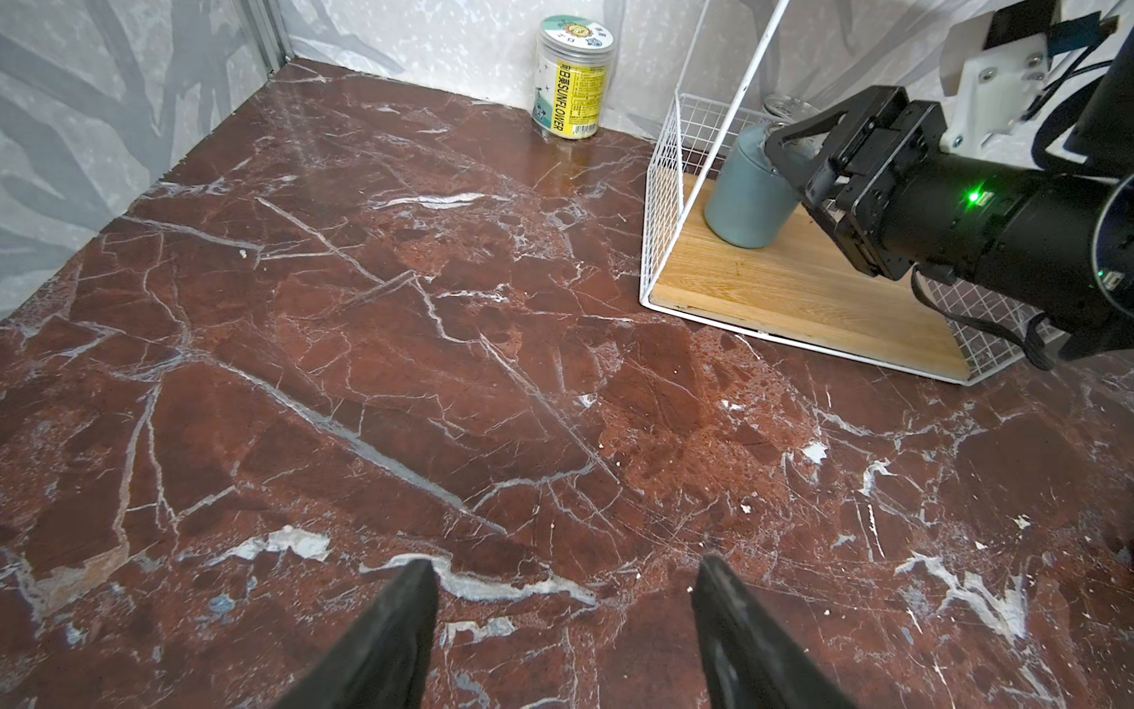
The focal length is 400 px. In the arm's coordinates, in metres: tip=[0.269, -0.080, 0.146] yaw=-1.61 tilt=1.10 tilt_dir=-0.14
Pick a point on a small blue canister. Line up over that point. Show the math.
Small blue canister: pixel (753, 200)
Spot straight below the gripper: (514, 621)
Offset right in the image ≈ 0.187 m
Offset up in the image ≈ 0.298 m
Image right, in the arm's axes = (cos(yaw), sin(yaw)) = (cos(-1.61), sin(-1.61)) = (-0.039, -0.999)
Image up, in the arm's axes = (-sin(yaw), cos(yaw)) = (0.999, -0.039)
Move = offset right · image right + offset up · image up = 0.187 · (-0.039, -0.999) + 0.298 · (0.999, -0.039) = (0.290, -0.198) m
Goal = tip + move = (0.269, -0.080) + (0.290, -0.198) = (0.559, -0.278) m
Length of the move = √(0.290² + (-0.198)²) = 0.351 m
Lined up to begin with (within 0.02 m)? 0.351 ≥ 0.02, so no
